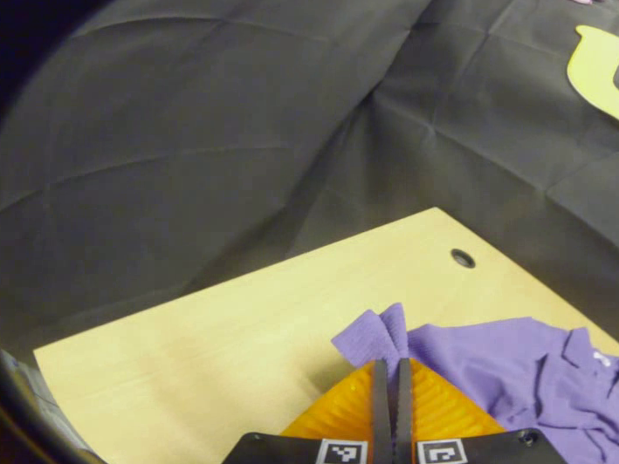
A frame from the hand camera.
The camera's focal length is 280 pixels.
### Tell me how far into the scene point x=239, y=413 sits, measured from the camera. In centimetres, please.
17.3 centimetres

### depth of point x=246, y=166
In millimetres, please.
769 millimetres

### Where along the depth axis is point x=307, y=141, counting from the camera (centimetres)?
83.7 centimetres

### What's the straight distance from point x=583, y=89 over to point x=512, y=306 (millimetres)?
616 millimetres

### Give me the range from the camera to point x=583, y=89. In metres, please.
0.324 metres

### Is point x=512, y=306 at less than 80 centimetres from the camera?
yes

